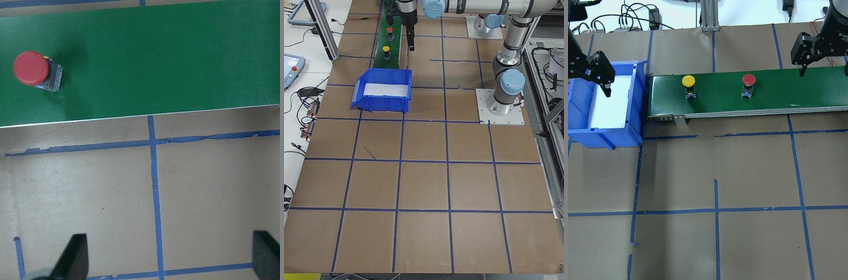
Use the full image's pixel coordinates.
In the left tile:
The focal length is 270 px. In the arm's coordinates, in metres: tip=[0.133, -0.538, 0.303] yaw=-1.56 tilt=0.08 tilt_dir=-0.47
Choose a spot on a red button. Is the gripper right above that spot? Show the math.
Red button: pixel (32, 68)
Spot straight below the gripper: (149, 166)
Offset right in the image ≈ -0.138 m
Offset up in the image ≈ 0.137 m
Image right, in the arm's axes = (cos(yaw), sin(yaw)) = (cos(-1.56), sin(-1.56)) = (0.011, -1.000)
Image up, in the arm's axes = (-sin(yaw), cos(yaw)) = (1.000, 0.011)
Move = offset right · image right + offset up · image up = -0.138 · (0.011, -1.000) + 0.137 · (1.000, 0.011) = (0.135, 0.140) m
Target = tip + move = (0.133, -0.538) + (0.135, 0.140) = (0.268, -0.398) m
Length of the move = √(0.135² + 0.140²) = 0.194 m
Lined up (within 0.02 m)? 0.194 ≥ 0.02, so no
